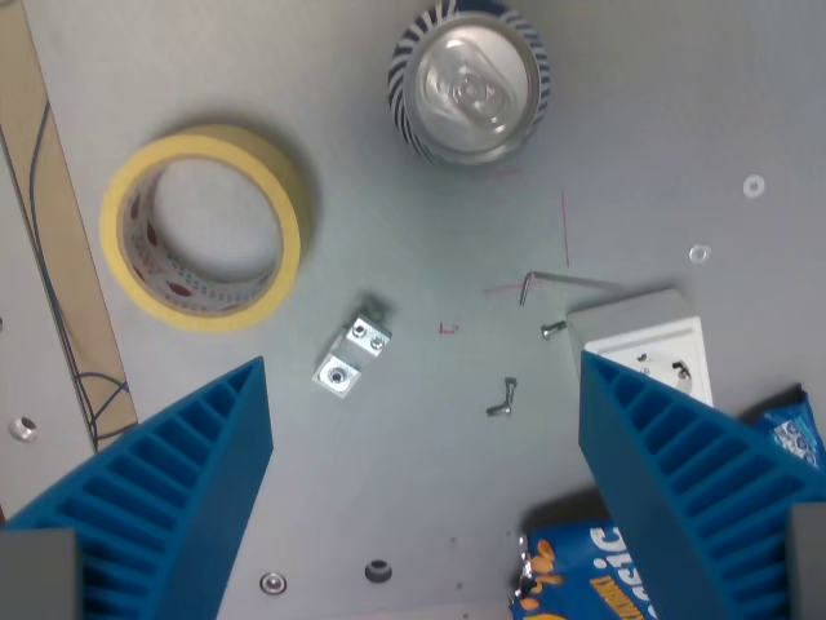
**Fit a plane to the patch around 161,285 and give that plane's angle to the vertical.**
Approx. 3 degrees.

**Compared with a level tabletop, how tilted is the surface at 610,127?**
Approx. 0 degrees.

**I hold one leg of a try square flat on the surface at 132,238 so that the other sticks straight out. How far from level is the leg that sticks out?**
Approx. 2 degrees.

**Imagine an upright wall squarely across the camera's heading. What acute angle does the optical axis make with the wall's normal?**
Approx. 71 degrees.

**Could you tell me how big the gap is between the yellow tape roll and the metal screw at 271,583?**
Approx. 7.5 inches.

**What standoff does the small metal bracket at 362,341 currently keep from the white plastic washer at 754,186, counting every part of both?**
Approx. 8.2 inches.

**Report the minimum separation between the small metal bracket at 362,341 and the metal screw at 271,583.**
Approx. 5.8 inches.

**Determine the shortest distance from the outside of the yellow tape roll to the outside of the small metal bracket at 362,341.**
Approx. 1.6 inches.

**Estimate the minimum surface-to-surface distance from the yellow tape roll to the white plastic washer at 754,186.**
Approx. 9.3 inches.

